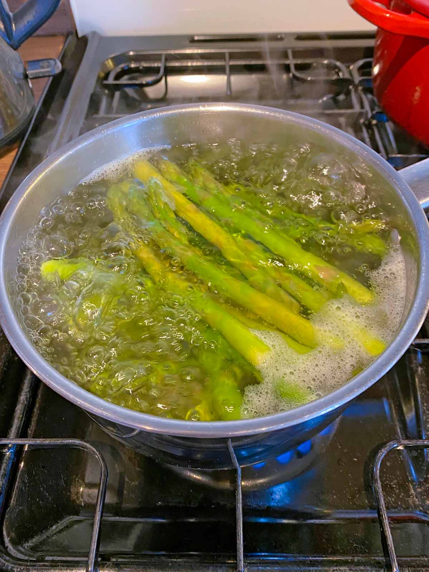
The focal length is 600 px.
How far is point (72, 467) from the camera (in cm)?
29.2
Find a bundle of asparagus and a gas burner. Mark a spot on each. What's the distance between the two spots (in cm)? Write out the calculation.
Bundle of asparagus: pixel (227, 273), depth ≈ 30.5 cm
Gas burner: pixel (266, 468), depth ≈ 29.4 cm
Difference across the image ≈ 9.7 cm
Depth difference = 30.5 − 29.4 = 1.1 cm
Total distance = √(difference across the image² + depth difference²) = √(9.7² + 1.1²) = 9.8 cm
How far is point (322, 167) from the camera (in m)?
0.34
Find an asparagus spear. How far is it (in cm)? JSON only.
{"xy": [266, 238], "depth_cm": 31.6}
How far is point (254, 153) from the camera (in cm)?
35.7
